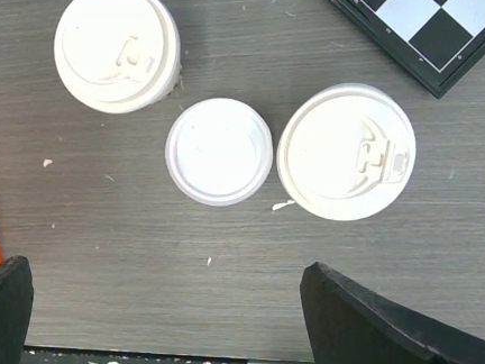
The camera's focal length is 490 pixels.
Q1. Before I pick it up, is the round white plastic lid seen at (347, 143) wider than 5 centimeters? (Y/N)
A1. Y

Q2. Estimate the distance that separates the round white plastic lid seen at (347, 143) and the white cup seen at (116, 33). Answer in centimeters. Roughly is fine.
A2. Around 17 centimeters, point to point.

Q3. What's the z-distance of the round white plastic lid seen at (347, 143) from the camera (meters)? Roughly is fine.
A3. Maybe 0.32 meters.

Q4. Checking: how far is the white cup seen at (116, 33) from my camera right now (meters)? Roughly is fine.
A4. 0.33 meters or so.

